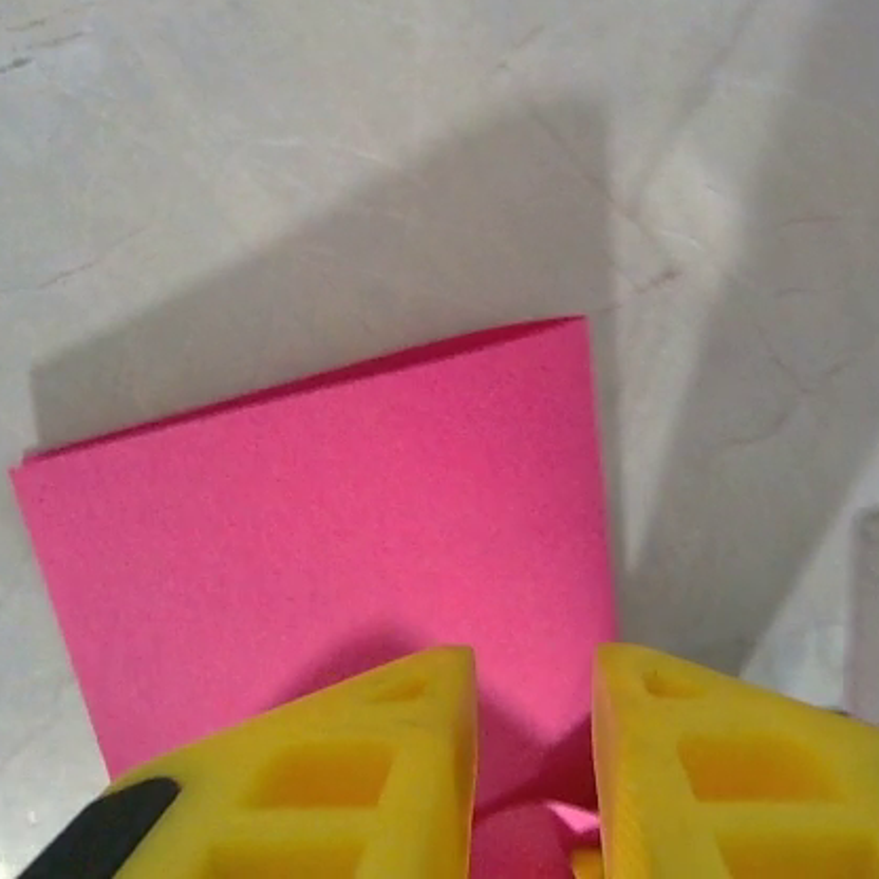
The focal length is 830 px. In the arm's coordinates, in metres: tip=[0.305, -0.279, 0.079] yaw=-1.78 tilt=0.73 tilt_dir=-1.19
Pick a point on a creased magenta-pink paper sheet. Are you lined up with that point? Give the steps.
Creased magenta-pink paper sheet: pixel (246, 552)
Going straight down, the gripper lands at: (325, 567)
Offset right in the image ~ -0.013 m
Offset up in the image ~ 0.004 m
Image right, in the arm's axes = (cos(yaw), sin(yaw)) = (cos(-1.78), sin(-1.78)) = (-0.208, -0.978)
Image up, in the arm's axes = (-sin(yaw), cos(yaw)) = (0.978, -0.208)
Move = offset right * image right + offset up * image up = -0.013 * (-0.208, -0.978) + 0.004 * (0.978, -0.208) = (0.007, 0.012) m
New position = tip + move = (0.305, -0.279) + (0.007, 0.012) = (0.312, -0.267) m
Length of the move = sqrt(0.007**2 + 0.012**2) = 0.014 m
Lined up (within 0.02 m)? 0.014 < 0.02, so yes
